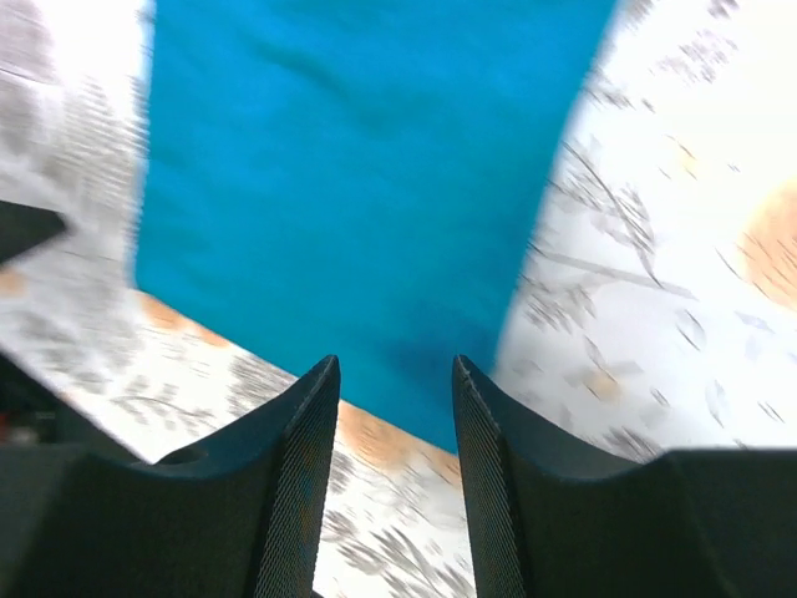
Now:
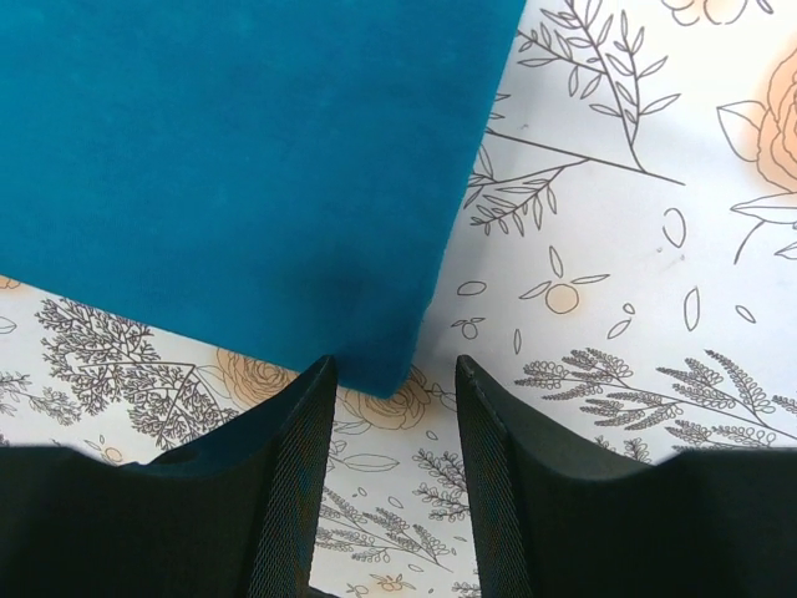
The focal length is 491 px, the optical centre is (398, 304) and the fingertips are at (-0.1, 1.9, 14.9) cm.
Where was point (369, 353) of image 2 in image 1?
[445, 413]
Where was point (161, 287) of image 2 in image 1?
[312, 351]
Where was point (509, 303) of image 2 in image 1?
[558, 384]
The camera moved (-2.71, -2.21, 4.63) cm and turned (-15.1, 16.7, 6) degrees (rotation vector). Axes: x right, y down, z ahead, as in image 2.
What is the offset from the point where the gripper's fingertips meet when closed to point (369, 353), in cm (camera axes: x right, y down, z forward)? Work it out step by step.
In image 1: (445, 413)
Lens distortion: small
Corrected for the turn = (445, 413) rotated by (15.1, -16.7, -6) degrees = (305, 284)
Disparity in y = 284 - 353 = -69 px
Pixels from centre = 284 - 304 = -20 px
Depth = (focal length × move down - pixels from centre × move ahead) / disparity = (491 × (-2.21) - (-20) × 4.63) / (-69) = (-1085.11 - (-92.6)) / (-69) = -992.51 / (-69) = 14.4 cm
Right of the camera = (x - centre x) × depth / focal length = (369 - 398) × 14.4 / 491 = -0.9 cm
Down from the camera = (y - centre y) × depth / focal length = (353 - 304) × 14.4 / 491 = 1.4 cm
Offset = (right, down, depth) - fingertips = (-0.9, 1.4, 14.4) - (-0.1, 1.9, 14.9) = (-0.8, -0.5, -0.5) cm
Is that point where the fingertips would close? yes
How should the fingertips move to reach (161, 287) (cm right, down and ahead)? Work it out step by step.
In image 1: (312, 351)
Lens distortion: small
Corrected for the turn = (312, 351) rotated by (15.1, -16.7, -6) degrees = (149, 236)
Disparity in y = 236 - 287 = -51 px
Pixels from centre = 236 - 304 = -68 px
Depth = (focal length × move down - pixels from centre × move ahead) / disparity = (491 × (-2.21) - (-68) × 4.63) / (-51) = (-1085.11 - (-314.84)) / (-51) = -770.27 / (-51) = 15.1 cm
Right of the camera = (x - centre x) × depth / focal length = (161 - 398) × 15.1 / 491 = -7.3 cm
Down from the camera = (y - centre y) × depth / focal length = (287 - 304) × 15.1 / 491 = -0.5 cm
Offset = (right, down, depth) - fingertips = (-7.3, -0.5, 15.1) - (-0.1, 1.9, 14.9) = (-7.2, -2.4, 0.2) cm
Is that point where the fingertips would close? no
